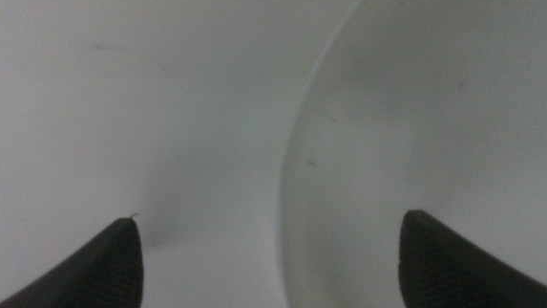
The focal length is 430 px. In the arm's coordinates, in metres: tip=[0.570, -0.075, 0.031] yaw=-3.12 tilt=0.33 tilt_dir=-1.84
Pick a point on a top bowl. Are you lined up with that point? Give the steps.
Top bowl: pixel (427, 134)
Spot straight below the gripper: (265, 220)
Error right in the picture ≈ 0.056 m
Error up in the picture ≈ 0.025 m
Picture right, in the arm's axes = (cos(yaw), sin(yaw)) = (cos(-3.12), sin(-3.12)) = (-1.000, -0.022)
Picture up, in the arm's axes = (-sin(yaw), cos(yaw)) = (0.022, -1.000)
Move = error right * picture right + error up * picture up = 0.056 * (-1.000, -0.022) + 0.025 * (0.022, -1.000) = (-0.055, -0.026) m
New position = tip + move = (0.570, -0.075) + (-0.055, -0.026) = (0.515, -0.101) m
Distance to move = sqrt((-0.055)^2 + (-0.026)^2) = 0.061 m
Lined up (within 0.02 m)? 0.061 >= 0.02, so no
